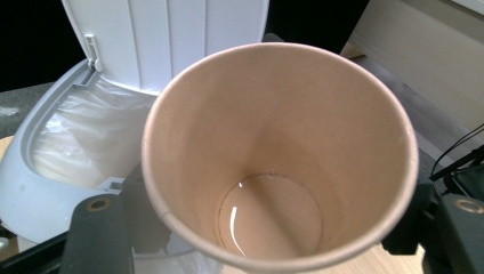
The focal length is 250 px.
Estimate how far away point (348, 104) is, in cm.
9.0
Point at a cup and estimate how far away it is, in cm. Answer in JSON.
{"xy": [276, 130], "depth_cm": 13.1}
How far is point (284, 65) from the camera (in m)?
0.095
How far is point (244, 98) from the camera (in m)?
0.108
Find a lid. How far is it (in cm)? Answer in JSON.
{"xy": [146, 37], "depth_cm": 22.3}
